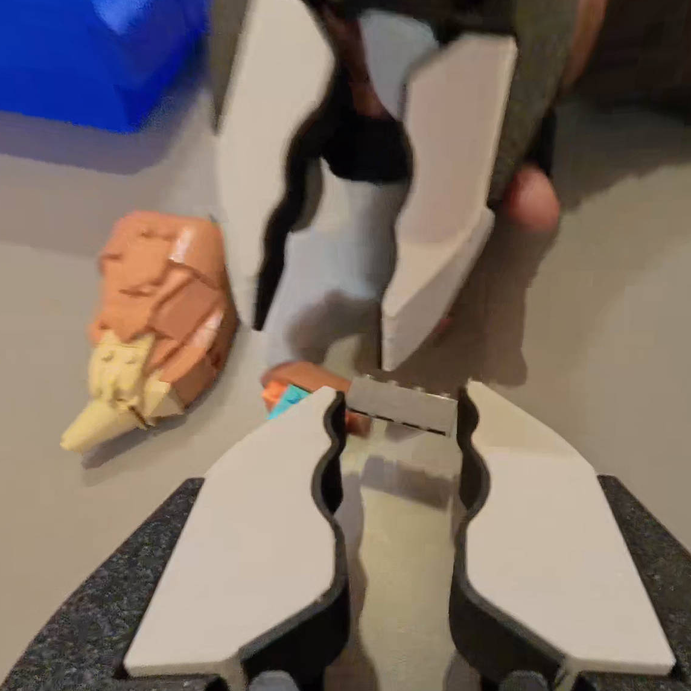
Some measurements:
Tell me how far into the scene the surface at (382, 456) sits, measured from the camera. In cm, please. approx. 17.5cm
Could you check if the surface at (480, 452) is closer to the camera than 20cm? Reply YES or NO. YES
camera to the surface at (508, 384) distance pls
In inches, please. approx. 7.5in
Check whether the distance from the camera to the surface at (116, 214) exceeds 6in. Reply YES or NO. YES
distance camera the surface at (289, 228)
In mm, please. approx. 169mm
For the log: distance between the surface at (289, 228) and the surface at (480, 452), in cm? approx. 10.4cm
